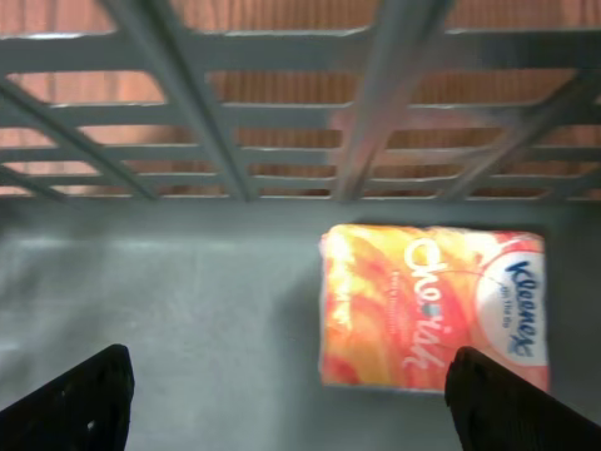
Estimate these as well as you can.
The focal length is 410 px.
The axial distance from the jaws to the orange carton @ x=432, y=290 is 34 mm.
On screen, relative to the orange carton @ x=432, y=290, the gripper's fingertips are lower.
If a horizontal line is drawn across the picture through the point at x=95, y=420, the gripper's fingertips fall above it.
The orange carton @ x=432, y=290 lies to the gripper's right.
